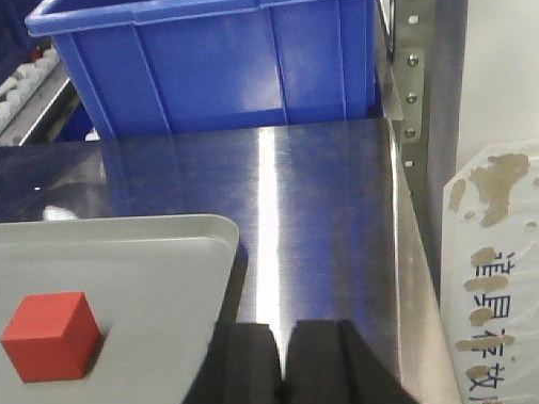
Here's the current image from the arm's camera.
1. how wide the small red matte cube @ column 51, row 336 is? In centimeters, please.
Something like 5.5 centimeters.
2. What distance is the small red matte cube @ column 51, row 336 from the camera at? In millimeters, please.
Close to 282 millimeters.
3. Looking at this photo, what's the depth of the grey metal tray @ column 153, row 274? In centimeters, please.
Depth: 37.0 centimeters.
